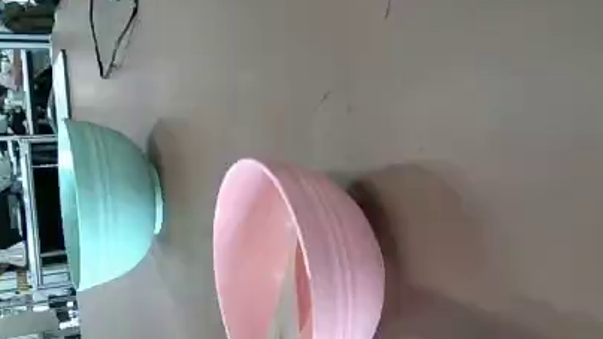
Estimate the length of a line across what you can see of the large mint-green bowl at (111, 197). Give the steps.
True size: about 16.3 cm
Edge pixels: (107, 129), (115, 277)
Size in the image = sqrt((115 - 107)^2 + (277 - 129)^2) = 148 px
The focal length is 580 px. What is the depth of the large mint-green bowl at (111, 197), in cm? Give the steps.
Distance from the camera = focal length * true size / size in the image = 580 * 16.3 / 148 = 63.9 cm
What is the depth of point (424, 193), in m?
0.250
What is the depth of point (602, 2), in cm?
16.9
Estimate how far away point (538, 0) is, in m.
0.189
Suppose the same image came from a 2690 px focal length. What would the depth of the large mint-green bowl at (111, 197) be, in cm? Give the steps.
Distance from the camera = focal length * true size / size in the image = 2690 * 16.3 / 148 = 296.3 cm
